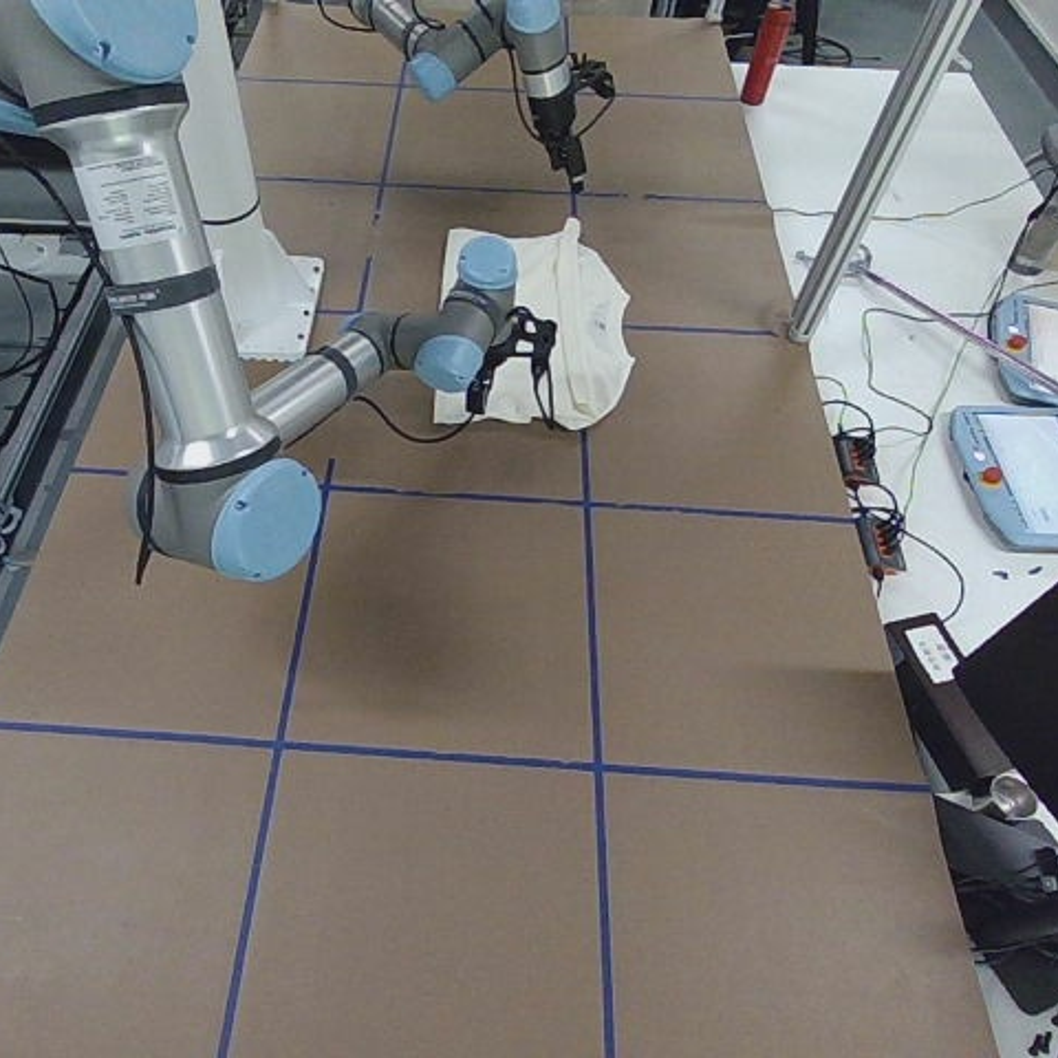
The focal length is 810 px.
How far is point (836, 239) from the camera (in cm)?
127.0
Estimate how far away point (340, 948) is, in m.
0.891
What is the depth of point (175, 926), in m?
0.902
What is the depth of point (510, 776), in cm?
99.6
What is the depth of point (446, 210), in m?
1.651
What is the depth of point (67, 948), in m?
0.889
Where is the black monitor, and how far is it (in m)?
(1050, 708), 0.883 m
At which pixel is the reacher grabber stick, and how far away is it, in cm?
(862, 265), 169.2 cm
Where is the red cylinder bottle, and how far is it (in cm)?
(774, 34), 196.2 cm
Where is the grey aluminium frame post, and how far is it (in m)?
(871, 190), 1.185 m
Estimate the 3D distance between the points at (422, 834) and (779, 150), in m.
1.816
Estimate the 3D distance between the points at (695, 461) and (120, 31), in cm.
99.2
